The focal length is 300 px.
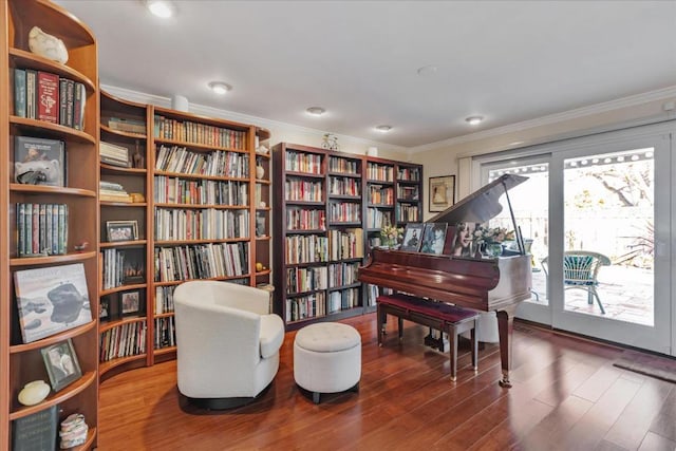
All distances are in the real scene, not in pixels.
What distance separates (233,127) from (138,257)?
158 cm

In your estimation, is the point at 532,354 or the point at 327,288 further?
the point at 327,288

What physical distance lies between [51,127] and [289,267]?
2.56 meters

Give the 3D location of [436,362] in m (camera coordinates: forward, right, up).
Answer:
(2.74, 0.90, -1.25)

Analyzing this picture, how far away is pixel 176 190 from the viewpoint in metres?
2.86

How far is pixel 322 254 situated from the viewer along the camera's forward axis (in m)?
3.88

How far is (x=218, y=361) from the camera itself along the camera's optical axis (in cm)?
199

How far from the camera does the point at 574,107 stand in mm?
3229

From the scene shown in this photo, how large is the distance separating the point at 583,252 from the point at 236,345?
3770 mm

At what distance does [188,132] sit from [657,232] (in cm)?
464

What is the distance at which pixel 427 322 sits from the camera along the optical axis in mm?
2637

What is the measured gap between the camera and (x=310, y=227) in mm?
3826

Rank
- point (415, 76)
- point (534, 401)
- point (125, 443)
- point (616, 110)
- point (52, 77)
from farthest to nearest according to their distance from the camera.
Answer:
point (616, 110)
point (415, 76)
point (534, 401)
point (125, 443)
point (52, 77)

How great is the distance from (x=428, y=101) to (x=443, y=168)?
1795mm

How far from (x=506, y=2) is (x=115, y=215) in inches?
132

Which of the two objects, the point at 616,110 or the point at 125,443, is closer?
the point at 125,443

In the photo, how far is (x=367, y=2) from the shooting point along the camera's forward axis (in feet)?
5.50

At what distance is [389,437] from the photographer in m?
1.78

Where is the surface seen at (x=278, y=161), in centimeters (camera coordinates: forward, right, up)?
(363, -72, 78)

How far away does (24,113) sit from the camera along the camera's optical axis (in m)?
1.36

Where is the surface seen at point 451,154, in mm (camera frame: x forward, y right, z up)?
(4594, 1735, 1082)

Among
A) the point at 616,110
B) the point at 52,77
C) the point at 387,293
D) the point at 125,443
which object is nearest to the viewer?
the point at 52,77
